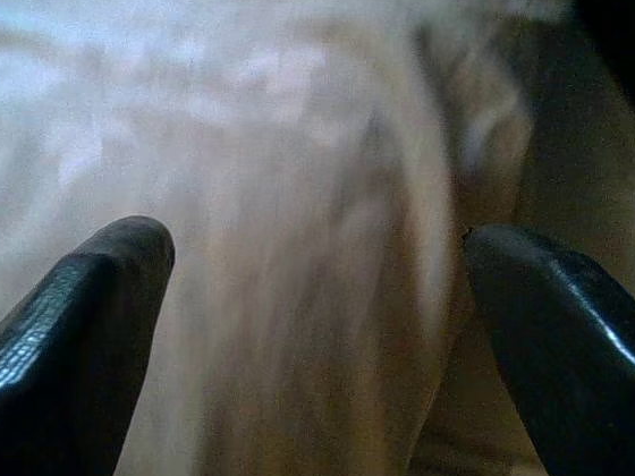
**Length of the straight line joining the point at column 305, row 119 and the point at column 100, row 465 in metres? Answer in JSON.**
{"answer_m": 0.140}

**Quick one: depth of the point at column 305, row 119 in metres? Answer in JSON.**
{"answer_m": 0.179}

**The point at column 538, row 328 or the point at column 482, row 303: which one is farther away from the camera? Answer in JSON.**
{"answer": "point at column 482, row 303"}

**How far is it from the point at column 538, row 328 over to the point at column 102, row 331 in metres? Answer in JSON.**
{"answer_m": 0.069}

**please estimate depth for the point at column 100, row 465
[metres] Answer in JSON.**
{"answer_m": 0.068}

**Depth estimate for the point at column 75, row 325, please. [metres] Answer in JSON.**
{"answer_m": 0.061}

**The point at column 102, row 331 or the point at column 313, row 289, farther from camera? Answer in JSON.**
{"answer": "point at column 313, row 289"}

